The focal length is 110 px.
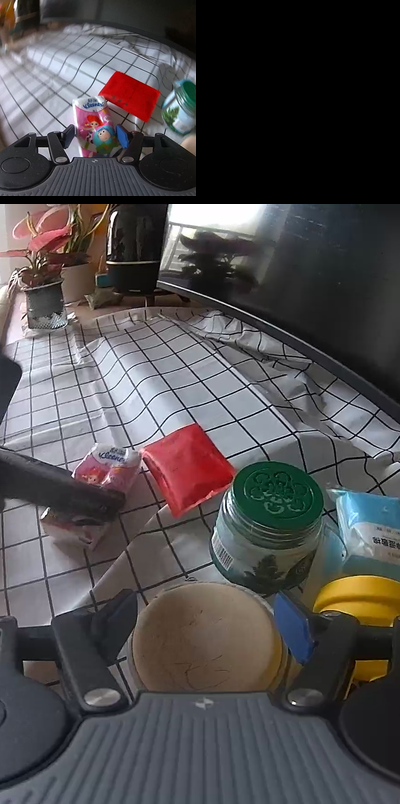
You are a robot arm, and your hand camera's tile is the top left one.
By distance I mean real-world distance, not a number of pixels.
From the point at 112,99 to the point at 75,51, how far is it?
0.563ft

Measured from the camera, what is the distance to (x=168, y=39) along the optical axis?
0.243 m

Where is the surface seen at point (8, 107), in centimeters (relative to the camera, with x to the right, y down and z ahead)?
(-19.4, 2.2, 19.1)

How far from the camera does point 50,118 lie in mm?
183

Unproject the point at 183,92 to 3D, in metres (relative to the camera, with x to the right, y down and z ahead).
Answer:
(0.129, -0.008, 0.136)

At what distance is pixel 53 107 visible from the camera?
198 millimetres

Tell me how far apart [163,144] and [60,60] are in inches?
11.00

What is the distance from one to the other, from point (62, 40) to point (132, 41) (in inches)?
9.61

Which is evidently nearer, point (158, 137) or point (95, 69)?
point (158, 137)

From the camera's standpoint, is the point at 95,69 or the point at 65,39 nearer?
the point at 95,69

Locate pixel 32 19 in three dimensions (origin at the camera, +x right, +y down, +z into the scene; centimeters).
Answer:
(-34.4, -42.0, 42.0)

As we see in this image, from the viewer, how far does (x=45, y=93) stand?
22.0cm

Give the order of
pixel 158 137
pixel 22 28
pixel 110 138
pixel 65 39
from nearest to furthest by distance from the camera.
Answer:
1. pixel 158 137
2. pixel 110 138
3. pixel 65 39
4. pixel 22 28

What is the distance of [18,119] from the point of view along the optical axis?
6.86 inches

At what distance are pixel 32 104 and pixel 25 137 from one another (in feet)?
0.471

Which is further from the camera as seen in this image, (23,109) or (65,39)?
(65,39)

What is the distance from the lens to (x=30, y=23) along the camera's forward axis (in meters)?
0.427

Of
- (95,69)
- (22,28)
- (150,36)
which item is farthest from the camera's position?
(22,28)

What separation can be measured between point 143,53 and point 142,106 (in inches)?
9.33

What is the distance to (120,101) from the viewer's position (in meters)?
0.190

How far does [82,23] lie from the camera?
1.233 ft

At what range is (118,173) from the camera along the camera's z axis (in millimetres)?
50

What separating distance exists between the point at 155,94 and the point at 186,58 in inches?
10.26
